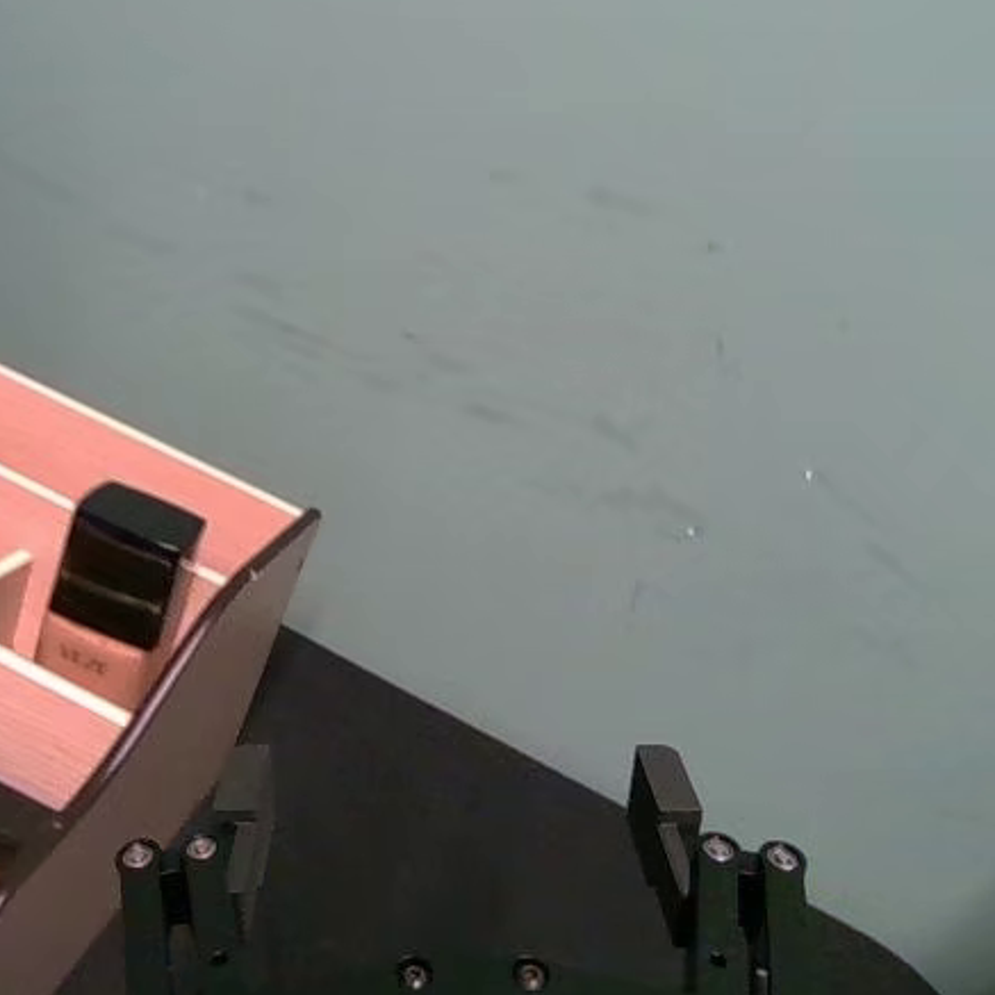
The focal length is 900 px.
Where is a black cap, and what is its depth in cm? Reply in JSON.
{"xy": [130, 536], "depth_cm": 27.5}
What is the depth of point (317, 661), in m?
0.509
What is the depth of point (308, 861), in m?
0.374
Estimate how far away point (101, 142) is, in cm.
50.0
